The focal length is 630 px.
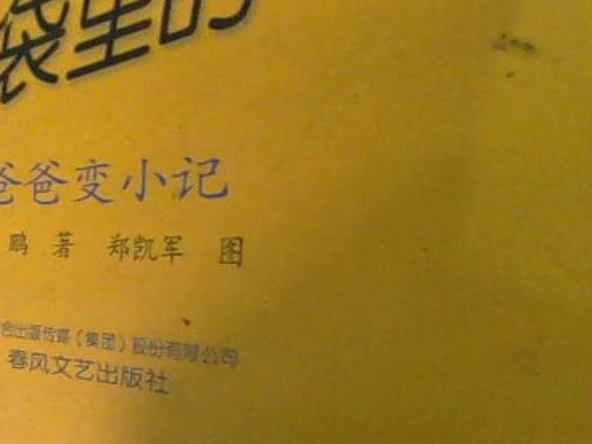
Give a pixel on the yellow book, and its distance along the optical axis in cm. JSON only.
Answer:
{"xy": [354, 301], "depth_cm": 6.7}

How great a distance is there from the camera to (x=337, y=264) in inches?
2.70

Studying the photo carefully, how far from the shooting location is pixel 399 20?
0.07m

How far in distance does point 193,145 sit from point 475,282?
0.118 ft

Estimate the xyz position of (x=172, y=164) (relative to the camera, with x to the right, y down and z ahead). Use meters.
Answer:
(-0.015, -0.007, 0.077)

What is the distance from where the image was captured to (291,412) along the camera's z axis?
6.9 centimetres

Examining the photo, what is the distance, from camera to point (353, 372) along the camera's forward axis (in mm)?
67

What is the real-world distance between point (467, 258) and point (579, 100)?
17mm

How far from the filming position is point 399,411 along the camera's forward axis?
65 millimetres

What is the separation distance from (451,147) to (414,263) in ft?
0.04

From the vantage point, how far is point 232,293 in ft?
0.24

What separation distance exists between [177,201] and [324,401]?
0.03 metres

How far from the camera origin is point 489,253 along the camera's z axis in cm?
6.3

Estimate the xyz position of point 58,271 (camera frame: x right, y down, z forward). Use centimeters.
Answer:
(-3.2, 0.7, 8.3)

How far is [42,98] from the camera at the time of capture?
0.09 m

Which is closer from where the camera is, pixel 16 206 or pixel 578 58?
pixel 578 58
